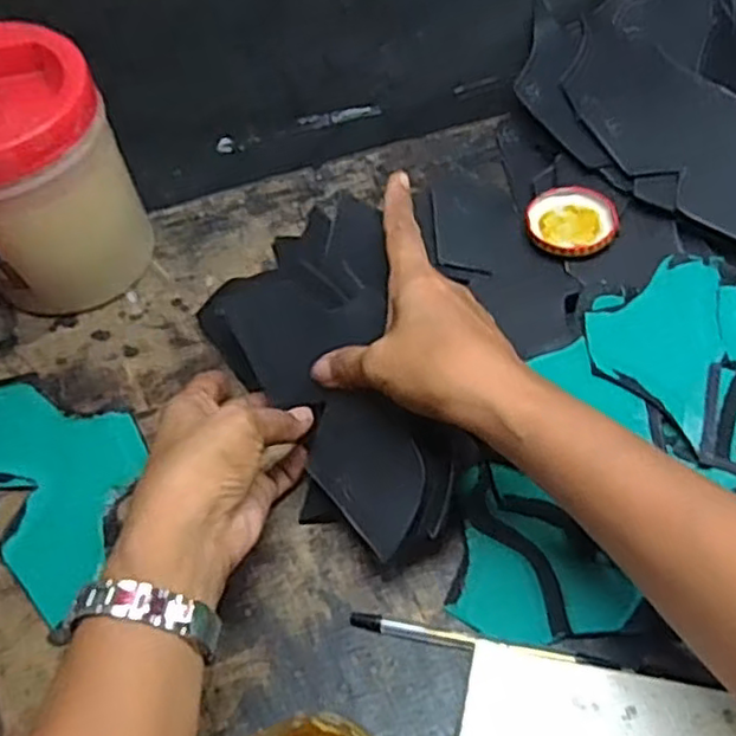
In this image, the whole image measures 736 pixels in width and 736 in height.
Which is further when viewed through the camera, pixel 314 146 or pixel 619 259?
pixel 314 146

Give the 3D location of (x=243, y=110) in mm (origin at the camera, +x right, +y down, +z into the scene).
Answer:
(-91, -199, 616)

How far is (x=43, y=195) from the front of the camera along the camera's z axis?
47.9 cm

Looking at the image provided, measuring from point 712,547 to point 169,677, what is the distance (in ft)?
0.705

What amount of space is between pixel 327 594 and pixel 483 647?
0.093 metres

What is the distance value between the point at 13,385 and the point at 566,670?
1.236ft

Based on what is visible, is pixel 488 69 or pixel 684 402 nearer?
pixel 684 402

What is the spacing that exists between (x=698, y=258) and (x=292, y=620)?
33.2 cm

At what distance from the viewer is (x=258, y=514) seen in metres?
0.380

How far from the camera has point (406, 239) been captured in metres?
0.396

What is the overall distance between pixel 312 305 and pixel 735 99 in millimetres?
324

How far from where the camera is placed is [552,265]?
0.492 m

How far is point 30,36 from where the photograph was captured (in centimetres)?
49.3

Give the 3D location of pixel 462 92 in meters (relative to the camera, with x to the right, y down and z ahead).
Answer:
(0.083, -0.230, 0.640)

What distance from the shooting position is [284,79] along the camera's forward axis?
1.981 ft

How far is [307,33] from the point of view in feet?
1.894

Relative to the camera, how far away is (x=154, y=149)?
0.622 metres

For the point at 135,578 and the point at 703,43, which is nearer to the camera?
the point at 135,578

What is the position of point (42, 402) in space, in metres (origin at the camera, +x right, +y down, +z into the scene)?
(-0.197, 0.023, 0.504)

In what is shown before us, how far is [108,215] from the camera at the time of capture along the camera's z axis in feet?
1.712

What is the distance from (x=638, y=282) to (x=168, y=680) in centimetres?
35.2

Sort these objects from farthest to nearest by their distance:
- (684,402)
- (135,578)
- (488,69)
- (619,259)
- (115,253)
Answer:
1. (488,69)
2. (115,253)
3. (619,259)
4. (684,402)
5. (135,578)

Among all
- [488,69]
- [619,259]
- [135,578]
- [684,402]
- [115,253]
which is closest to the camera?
[135,578]
